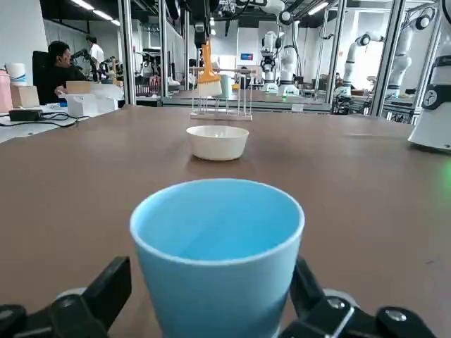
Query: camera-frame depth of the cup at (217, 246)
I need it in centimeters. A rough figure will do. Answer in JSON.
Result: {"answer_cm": 16}
